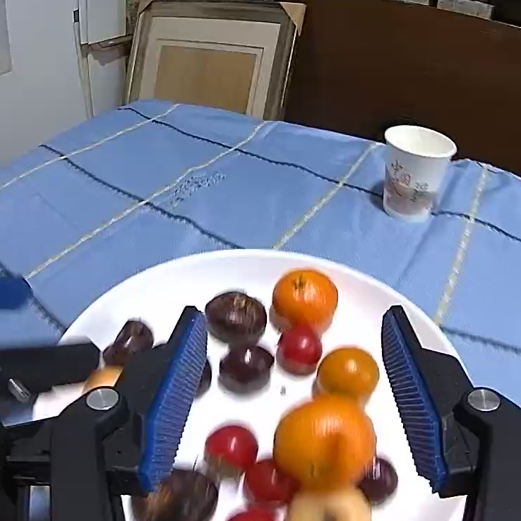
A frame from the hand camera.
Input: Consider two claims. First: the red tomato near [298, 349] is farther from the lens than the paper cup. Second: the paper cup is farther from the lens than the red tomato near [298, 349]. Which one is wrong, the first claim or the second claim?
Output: The first claim
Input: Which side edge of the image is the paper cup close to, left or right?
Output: Right
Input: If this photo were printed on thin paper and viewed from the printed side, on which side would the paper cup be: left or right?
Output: Right
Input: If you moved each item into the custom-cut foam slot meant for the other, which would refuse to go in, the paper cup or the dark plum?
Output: The paper cup
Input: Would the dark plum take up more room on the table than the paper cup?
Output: No
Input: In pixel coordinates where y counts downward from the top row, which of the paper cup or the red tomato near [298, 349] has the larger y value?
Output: The red tomato
